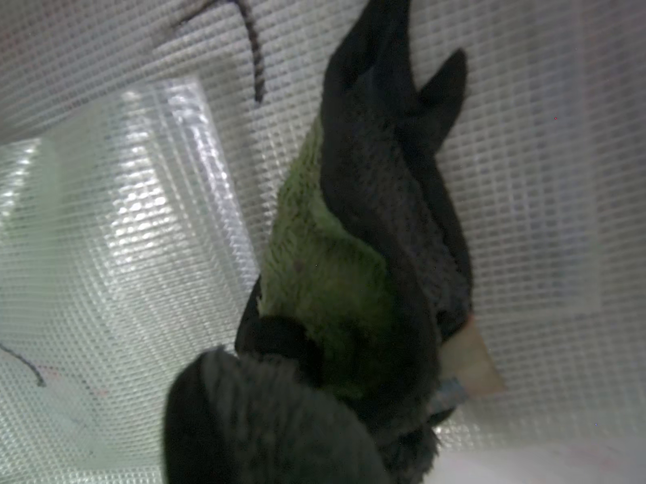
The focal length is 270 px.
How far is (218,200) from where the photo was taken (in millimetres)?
78

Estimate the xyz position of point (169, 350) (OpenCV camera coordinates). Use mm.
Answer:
(-55, 36, 93)

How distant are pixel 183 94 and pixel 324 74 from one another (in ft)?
0.128

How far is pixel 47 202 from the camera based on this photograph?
0.081 meters

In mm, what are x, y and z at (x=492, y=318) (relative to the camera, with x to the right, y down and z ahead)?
(49, 21, 84)

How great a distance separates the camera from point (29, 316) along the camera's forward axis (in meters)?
0.094

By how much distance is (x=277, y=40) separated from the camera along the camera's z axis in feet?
0.224

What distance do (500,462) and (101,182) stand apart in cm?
15.5

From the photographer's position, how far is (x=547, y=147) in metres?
0.071

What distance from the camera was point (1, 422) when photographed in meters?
0.111

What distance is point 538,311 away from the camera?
82mm

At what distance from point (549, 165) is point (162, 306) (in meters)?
0.118

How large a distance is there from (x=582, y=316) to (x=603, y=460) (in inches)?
1.92

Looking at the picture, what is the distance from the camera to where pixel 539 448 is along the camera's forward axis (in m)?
0.093

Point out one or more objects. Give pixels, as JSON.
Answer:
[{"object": "cloth", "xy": [331, 260]}]

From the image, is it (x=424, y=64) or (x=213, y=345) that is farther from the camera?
(x=213, y=345)
